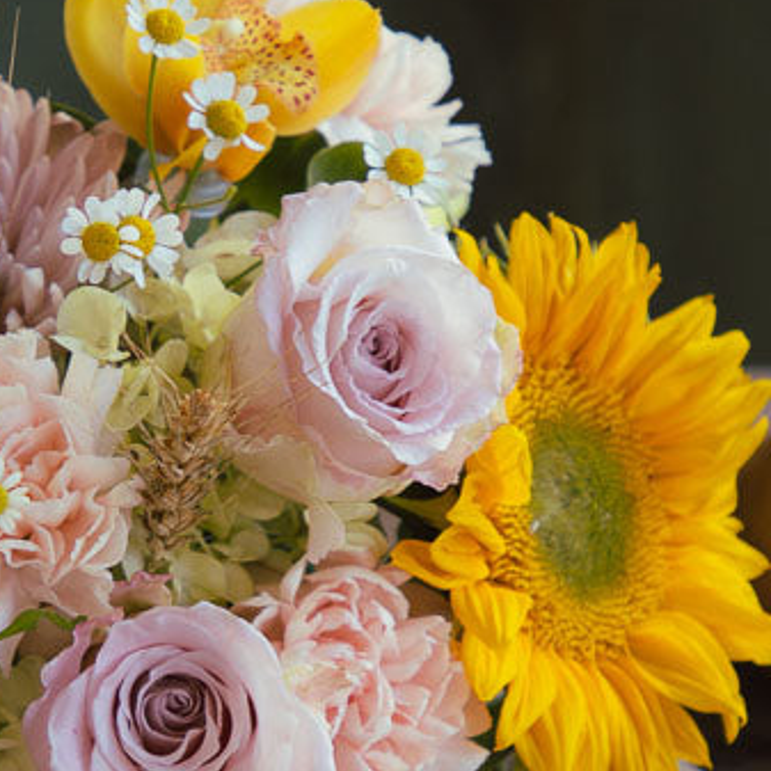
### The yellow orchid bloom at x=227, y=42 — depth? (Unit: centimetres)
About 63.9 cm from the camera.

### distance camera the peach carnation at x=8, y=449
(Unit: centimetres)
It's about 58.2 cm away.

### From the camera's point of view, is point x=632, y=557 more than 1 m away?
no

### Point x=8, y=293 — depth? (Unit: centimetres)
Around 61.6 cm.

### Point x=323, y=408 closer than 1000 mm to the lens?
yes

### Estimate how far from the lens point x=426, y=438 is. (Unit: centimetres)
Roughly 59.0 cm from the viewpoint.

